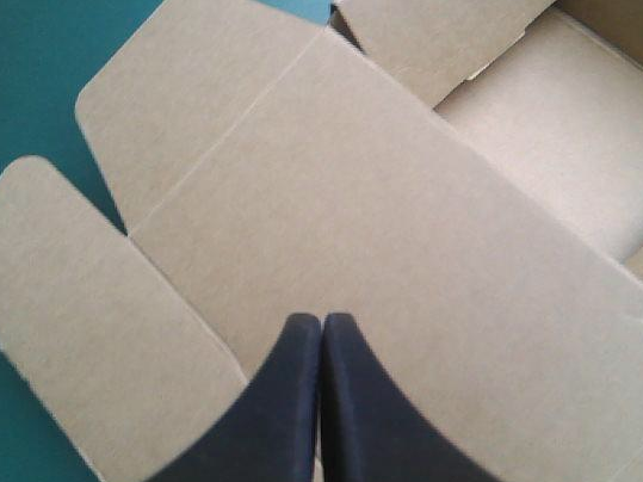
estimated 3D distance, point (62,88) to point (32,112): 0.029 metres
camera distance point (19,413) minus point (468,479): 0.313 metres
distance point (381,377) to point (19,413): 0.361 metres
point (305,377)/point (32,112) farther from lens: point (32,112)
point (381,377) depth estimate: 0.095 metres
nearest pick (point (62,88), point (298,424)): point (298,424)
distance point (305,377) to point (468,479): 0.032 metres
